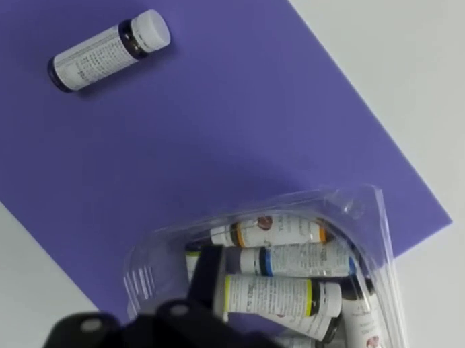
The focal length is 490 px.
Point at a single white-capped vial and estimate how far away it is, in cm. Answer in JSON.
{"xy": [100, 56], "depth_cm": 30.0}
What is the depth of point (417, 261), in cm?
32.7
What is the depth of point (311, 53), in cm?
29.8
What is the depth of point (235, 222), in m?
0.319
